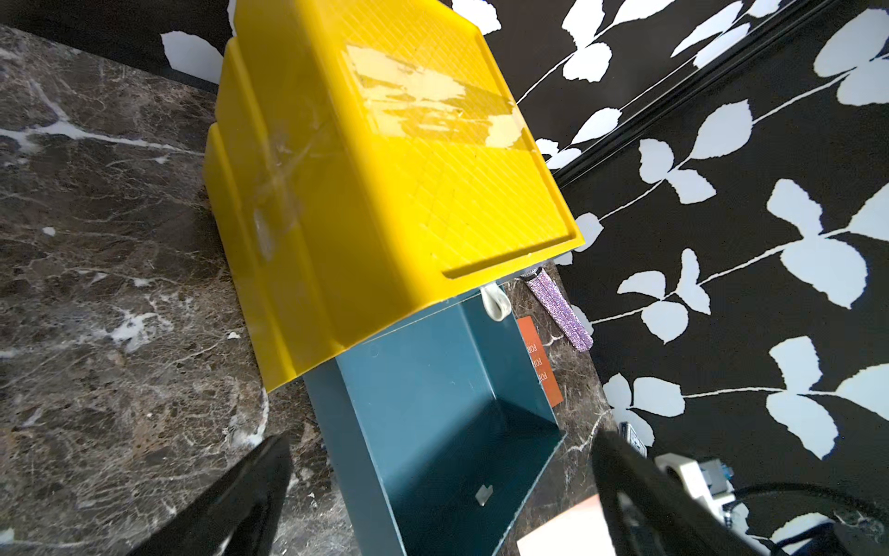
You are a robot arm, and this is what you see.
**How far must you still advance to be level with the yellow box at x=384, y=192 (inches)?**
~2.5 in

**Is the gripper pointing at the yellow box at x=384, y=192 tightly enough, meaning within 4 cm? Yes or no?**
no

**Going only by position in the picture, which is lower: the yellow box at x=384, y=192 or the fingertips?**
the fingertips

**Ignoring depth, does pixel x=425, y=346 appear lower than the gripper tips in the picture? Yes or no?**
no

